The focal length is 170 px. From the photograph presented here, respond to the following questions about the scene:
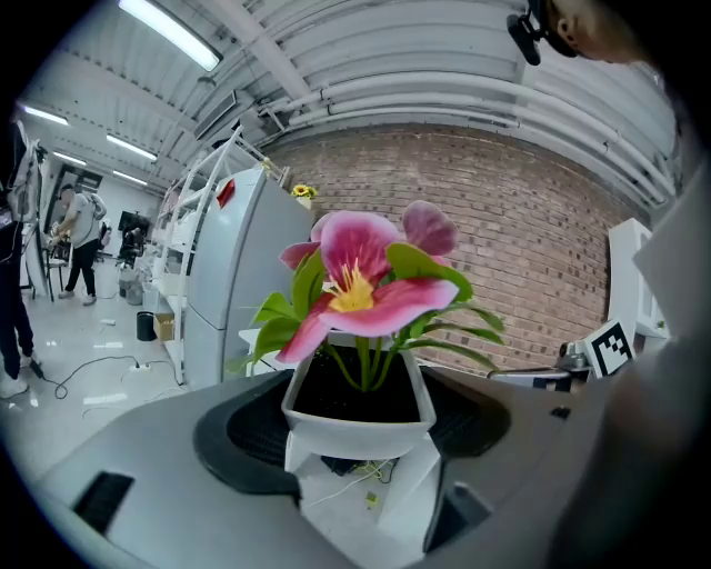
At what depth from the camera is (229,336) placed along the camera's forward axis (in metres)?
0.742

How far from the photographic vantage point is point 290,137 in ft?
5.199

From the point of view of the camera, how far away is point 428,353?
0.886 metres

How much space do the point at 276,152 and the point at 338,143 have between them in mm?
920

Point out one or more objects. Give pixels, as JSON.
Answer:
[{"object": "blooms", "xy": [361, 279]}, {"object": "small white pot", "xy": [358, 417]}]

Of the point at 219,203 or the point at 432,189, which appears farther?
the point at 432,189

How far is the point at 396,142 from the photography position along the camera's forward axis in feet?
3.609

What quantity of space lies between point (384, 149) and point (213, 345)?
69.60 inches

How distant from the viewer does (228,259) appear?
0.690m

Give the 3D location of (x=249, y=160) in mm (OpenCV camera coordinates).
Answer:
(-896, -1054, 1085)

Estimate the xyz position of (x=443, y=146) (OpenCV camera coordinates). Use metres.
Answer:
(0.668, -1.048, 0.962)

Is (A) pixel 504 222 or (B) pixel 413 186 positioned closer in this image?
(A) pixel 504 222

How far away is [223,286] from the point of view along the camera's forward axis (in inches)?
27.06

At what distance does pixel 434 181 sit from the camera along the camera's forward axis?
96.9cm

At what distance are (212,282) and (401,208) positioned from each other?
1.209m

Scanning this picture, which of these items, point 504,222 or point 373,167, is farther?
point 373,167

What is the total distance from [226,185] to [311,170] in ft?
2.842

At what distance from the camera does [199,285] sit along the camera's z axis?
30.67 inches
